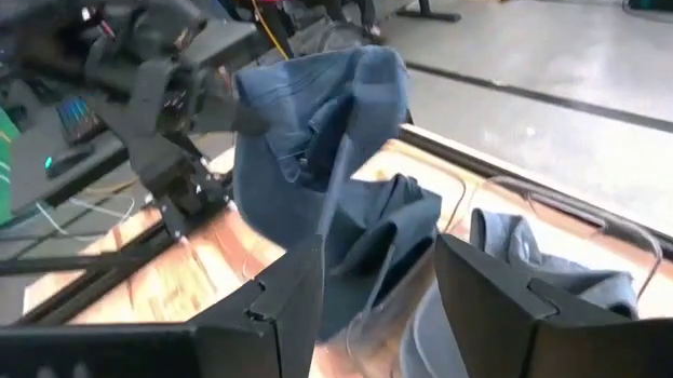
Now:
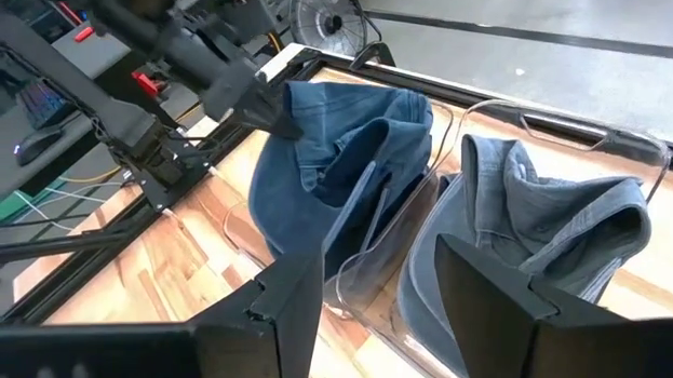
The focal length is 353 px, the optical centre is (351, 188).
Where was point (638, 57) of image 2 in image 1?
[646, 130]
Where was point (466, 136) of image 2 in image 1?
[476, 210]
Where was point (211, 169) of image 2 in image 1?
[230, 203]
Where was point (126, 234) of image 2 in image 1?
[141, 258]
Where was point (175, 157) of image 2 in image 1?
[198, 189]
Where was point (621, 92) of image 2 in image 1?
[628, 161]
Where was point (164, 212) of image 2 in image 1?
[181, 240]
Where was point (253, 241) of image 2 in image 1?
hidden
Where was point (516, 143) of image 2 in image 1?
[523, 220]
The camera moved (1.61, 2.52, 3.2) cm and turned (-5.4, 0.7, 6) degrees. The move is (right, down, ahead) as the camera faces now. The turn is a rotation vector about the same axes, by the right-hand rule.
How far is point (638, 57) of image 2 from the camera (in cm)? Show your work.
Same point in image 1: (646, 130)
Lens distortion: small
With the camera's turn undone = (646, 130) rotated by (5.4, -0.7, -6) degrees = (636, 65)
Disparity in y = 65 − 57 = 8 px, too small to triangulate
Depth ≈ 157.5 cm
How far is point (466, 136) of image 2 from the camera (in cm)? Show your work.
Same point in image 1: (476, 210)
Lens distortion: small
With the camera's turn undone = (476, 210) rotated by (5.4, -0.7, -6) degrees = (471, 164)
Disparity in y = 164 − 136 = 28 px
Pixels from centre = 164 − 188 = -24 px
Depth = (focal length × move down − pixels from centre × move ahead) ÷ disparity = (353 × 2.52 − (-24) × 3.2) ÷ 28 = (889.56 − (-76.8)) ÷ 28 = 966.36 ÷ 28 = 34.5 cm
